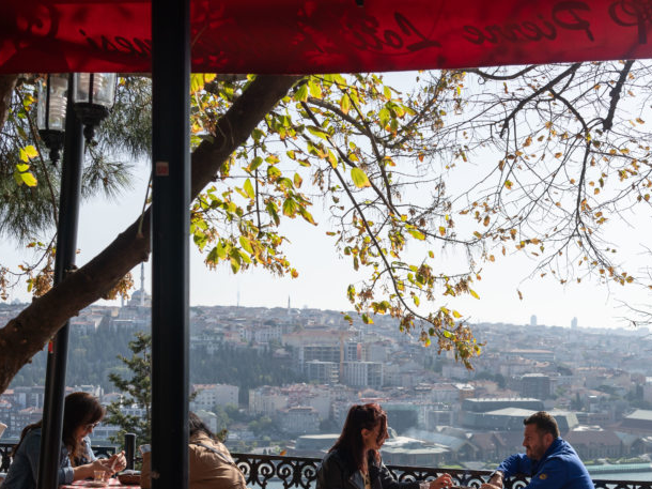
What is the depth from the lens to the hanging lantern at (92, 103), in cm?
493.0
